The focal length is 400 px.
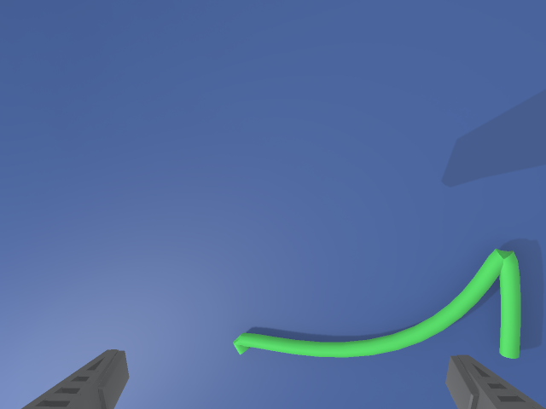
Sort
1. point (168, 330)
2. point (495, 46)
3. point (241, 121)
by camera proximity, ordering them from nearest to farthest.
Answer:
point (495, 46) < point (241, 121) < point (168, 330)

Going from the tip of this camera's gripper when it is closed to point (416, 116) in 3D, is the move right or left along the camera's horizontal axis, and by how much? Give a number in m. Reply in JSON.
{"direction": "right", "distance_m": 0.051}

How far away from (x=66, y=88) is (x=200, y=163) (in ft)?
0.332

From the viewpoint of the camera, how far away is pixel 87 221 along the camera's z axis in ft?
0.789

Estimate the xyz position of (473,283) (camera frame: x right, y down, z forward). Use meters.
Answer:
(0.074, 0.029, 0.147)

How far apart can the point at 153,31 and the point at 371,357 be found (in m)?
0.185

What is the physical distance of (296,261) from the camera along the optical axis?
184 millimetres

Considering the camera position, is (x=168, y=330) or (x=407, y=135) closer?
(x=407, y=135)

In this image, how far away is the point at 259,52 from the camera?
0.581ft

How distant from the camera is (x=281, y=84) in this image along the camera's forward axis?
17.5 cm

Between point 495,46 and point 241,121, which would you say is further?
point 241,121

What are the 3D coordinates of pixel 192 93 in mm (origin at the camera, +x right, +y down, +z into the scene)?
(-39, -54, 195)

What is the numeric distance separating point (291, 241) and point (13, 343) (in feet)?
0.791

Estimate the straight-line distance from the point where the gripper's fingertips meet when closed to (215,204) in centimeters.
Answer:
9.0

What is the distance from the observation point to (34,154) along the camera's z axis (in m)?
0.253

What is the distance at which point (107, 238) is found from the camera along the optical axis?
0.235 meters

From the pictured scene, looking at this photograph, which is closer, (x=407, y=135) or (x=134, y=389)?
(x=407, y=135)

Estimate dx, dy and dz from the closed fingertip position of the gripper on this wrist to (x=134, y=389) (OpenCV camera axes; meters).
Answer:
(-0.088, 0.058, 0.108)

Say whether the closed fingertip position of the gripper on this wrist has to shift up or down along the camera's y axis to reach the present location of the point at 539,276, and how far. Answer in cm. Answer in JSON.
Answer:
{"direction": "up", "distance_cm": 2.9}

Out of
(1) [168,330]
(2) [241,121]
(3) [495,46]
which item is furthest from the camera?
(1) [168,330]

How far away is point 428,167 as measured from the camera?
15.4cm

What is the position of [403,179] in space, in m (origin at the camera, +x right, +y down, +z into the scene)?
(0.052, -0.010, 0.158)

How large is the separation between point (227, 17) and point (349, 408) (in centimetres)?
18.6

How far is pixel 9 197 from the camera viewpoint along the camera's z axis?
0.886 feet

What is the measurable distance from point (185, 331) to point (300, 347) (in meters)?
0.071

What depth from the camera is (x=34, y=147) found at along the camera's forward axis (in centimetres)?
25.2

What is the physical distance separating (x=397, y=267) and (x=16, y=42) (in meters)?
0.256
